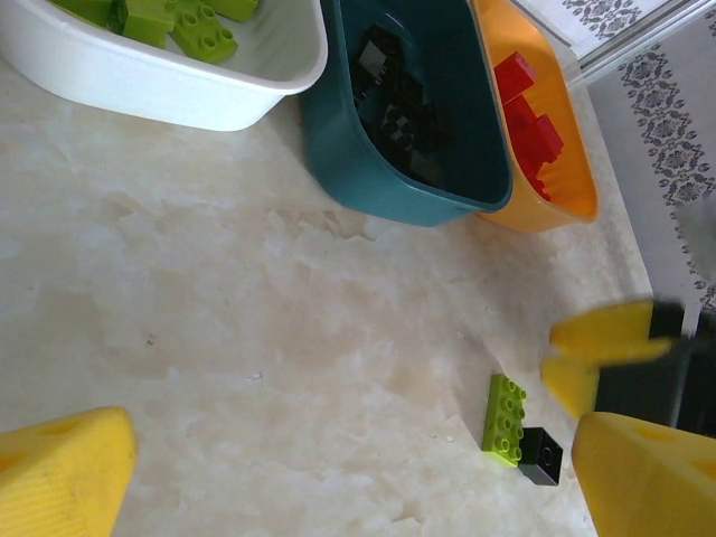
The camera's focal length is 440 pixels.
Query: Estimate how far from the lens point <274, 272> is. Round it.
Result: 10 inches.
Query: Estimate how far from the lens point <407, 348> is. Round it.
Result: 12 inches.
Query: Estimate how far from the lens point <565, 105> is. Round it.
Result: 19 inches.
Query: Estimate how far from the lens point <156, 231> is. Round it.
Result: 9 inches.
